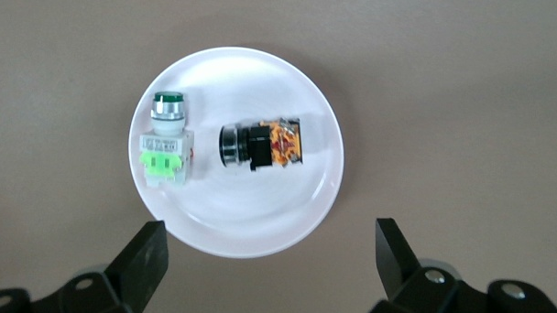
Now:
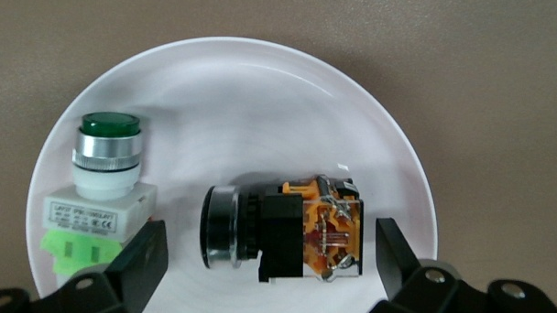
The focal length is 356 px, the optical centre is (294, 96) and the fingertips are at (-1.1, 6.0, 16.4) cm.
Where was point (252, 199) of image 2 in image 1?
[244, 130]
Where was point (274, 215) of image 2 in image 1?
[255, 137]
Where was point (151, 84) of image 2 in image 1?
[188, 75]
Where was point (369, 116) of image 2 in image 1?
[305, 84]
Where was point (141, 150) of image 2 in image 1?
[185, 110]
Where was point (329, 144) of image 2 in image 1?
[285, 100]
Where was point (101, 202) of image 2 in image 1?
[168, 136]
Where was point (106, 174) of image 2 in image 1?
[169, 121]
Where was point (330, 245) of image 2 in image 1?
[285, 149]
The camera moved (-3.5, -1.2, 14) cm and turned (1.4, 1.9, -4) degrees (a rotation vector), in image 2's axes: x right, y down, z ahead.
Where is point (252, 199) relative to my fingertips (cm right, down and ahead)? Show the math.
In image 1: (244, 130)
Lens distortion: small
Corrected for the turn = (244, 130) rotated by (-1.4, -1.9, 4) degrees = (229, 135)
Shift in y = 135 − 199 = -64 px
Pixels from centre = 135 − 96 = 39 px
Depth = (focal length × move down − pixels from centre × move ahead) / shift = (356 × (-1.2) − 39 × 14) / (-64) = (-427.2 − 546) / (-64) = -973.2 / (-64) = 15.2 cm
Right of the camera = (x − centre x) × depth / focal length = (252 − 294) × 15.2 / 356 = -1.8 cm
Down from the camera = (y − centre y) × depth / focal length = (199 − 96) × 15.2 / 356 = 4.4 cm
From the fingertips = (right, down, depth) − fingertips = (-1.8, 4.4, 15.2) − (-1.1, 6.0, 16.4) = (-0.7, -1.6, -1.2) cm
Would closing now pinch that exact spot? maybe
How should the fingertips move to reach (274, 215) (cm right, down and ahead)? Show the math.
In image 1: (255, 137)
Lens distortion: small
Corrected for the turn = (255, 137) rotated by (-1.4, -1.9, 4) degrees = (240, 143)
Shift in y = 143 − 215 = -72 px
Pixels from centre = 143 − 96 = 47 px
Depth = (focal length × move down − pixels from centre × move ahead) / shift = (356 × (-1.2) − 47 × 14) / (-72) = (-427.2 − 658) / (-72) = -1085.2 / (-72) = 15.1 cm
Right of the camera = (x − centre x) × depth / focal length = (274 − 294) × 15.1 / 356 = -0.8 cm
Down from the camera = (y − centre y) × depth / focal length = (215 − 96) × 15.1 / 356 = 5.0 cm
From the fingertips = (right, down, depth) − fingertips = (-0.8, 5.0, 15.1) − (-1.1, 6.0, 16.4) = (0.3, -1.0, -1.3) cm
Would closing now pinch that exact spot? maybe
